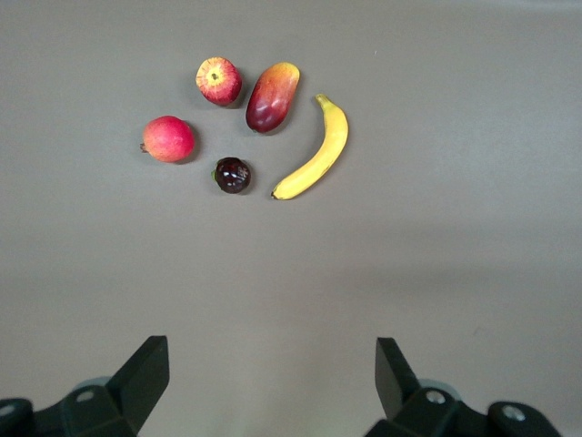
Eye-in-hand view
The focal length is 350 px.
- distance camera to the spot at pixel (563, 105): 59.4 centimetres
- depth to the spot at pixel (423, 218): 62.2 centimetres
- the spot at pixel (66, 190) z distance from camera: 63.8 centimetres
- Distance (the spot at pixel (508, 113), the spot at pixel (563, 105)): 9.1 centimetres
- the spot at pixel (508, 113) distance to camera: 59.8 centimetres
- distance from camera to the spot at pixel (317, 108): 60.9 centimetres
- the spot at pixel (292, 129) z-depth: 61.5 centimetres
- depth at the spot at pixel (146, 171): 63.0 centimetres
